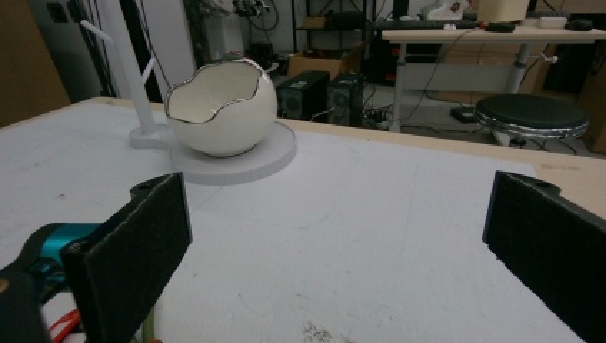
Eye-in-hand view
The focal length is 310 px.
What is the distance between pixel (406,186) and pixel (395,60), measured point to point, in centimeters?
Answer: Around 258.6cm.
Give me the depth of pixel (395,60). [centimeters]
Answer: Around 264.1cm.
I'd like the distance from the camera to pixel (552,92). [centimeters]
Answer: Around 199.7cm.
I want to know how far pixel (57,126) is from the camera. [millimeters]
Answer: Around 536mm.
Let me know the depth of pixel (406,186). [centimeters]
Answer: Around 33.4cm.
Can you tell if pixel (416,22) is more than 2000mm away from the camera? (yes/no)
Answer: No.
